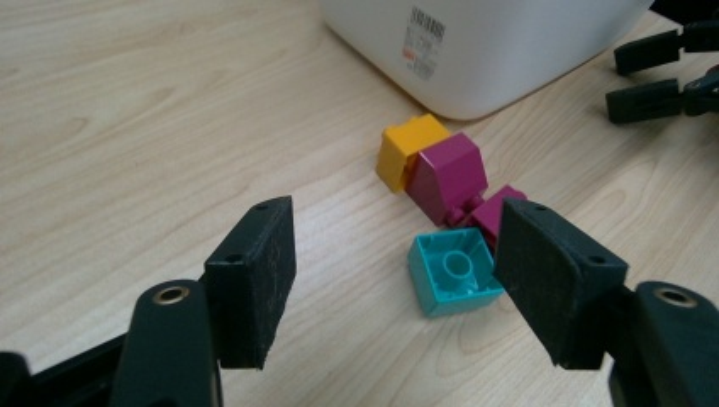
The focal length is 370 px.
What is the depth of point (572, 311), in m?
0.070
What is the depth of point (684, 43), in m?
0.276
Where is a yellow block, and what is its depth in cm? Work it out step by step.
Location: (407, 138)
Edge pixels: (380, 175), (431, 116)
Size in pixels = √((431 - 380)² + (175 - 116)²) = 78 px
Real size ≈ 4.2 cm
Depth = focal length × real size / size in pixels = 370 × 4.2 / 78 = 19.9 cm
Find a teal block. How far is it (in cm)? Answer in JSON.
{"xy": [458, 287], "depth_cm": 16.0}
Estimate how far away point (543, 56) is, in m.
0.224
